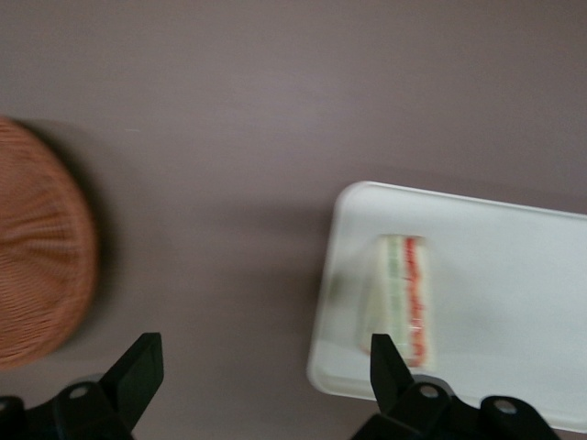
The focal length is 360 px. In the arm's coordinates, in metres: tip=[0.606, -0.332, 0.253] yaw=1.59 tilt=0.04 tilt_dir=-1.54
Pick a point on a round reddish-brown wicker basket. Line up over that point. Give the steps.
Round reddish-brown wicker basket: at (48, 234)
Spot straight below the gripper: (292, 233)
Error right in the picture ≈ -0.280 m
Error up in the picture ≈ 0.003 m
Picture right, in the arm's axes = (cos(yaw), sin(yaw)) = (cos(1.59), sin(1.59)) = (-0.019, 1.000)
Picture up, in the arm's axes = (-sin(yaw), cos(yaw)) = (-1.000, -0.019)
Move = error right × picture right + error up × picture up = -0.280 × (-0.019, 1.000) + 0.003 × (-1.000, -0.019) = (0.002, -0.280) m
New position = tip + move = (0.606, -0.332) + (0.002, -0.280) = (0.608, -0.612) m
Distance to move = √(0.002² + (-0.280)²) = 0.280 m
Lined up before moving (within 0.02 m)? 0.280 ≥ 0.02, so no
